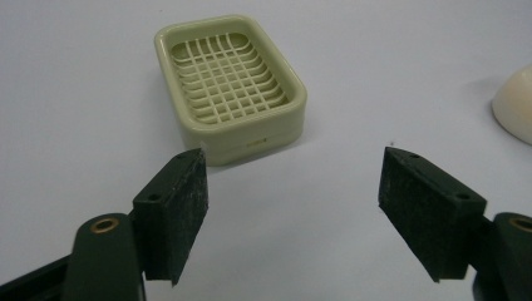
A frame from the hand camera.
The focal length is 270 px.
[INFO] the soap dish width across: 84 mm
